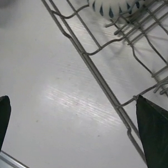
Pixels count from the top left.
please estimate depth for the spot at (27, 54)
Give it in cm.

Around 49.7 centimetres

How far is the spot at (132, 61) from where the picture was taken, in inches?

Around 15.3 inches

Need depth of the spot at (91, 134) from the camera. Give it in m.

Around 0.428 metres

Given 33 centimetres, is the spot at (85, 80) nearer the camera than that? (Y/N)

N

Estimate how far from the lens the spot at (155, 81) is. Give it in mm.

Around 371 millimetres

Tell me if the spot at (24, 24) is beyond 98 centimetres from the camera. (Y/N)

N

